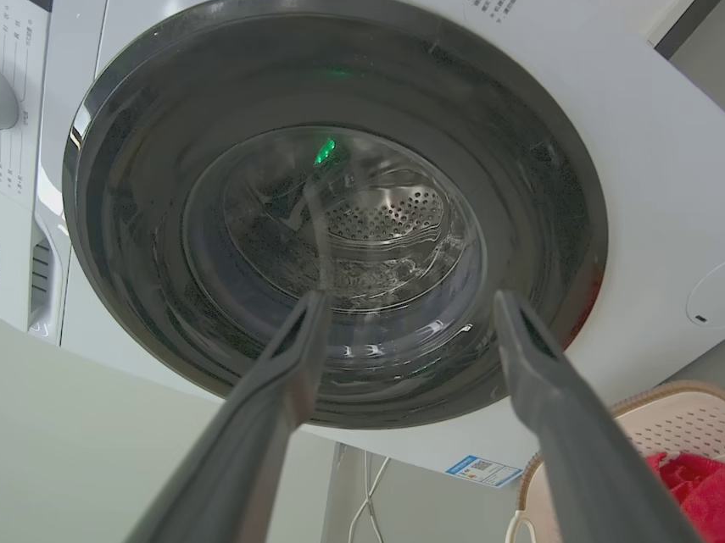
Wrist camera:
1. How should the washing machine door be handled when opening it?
Pull gently by its edge.
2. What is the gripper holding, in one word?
Nothing
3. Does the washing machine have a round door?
Yes, it does.
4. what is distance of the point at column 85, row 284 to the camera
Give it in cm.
50.6
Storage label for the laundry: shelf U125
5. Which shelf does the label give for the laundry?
The laundry goes on shelf U125.
